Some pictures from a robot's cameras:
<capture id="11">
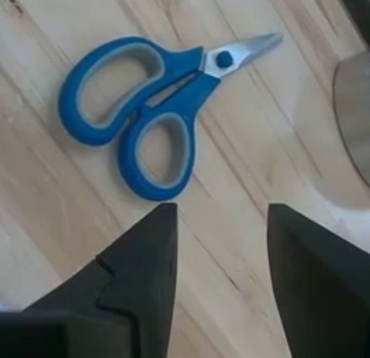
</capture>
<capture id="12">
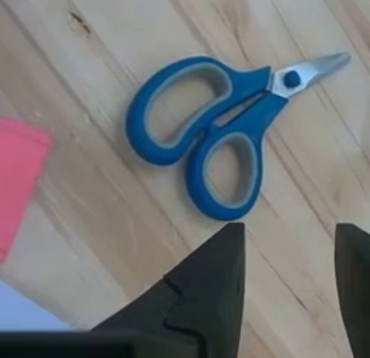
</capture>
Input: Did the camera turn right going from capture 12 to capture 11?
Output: Yes
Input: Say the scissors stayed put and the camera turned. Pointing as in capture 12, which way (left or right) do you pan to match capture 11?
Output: Right
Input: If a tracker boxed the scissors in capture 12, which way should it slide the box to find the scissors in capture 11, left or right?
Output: Left
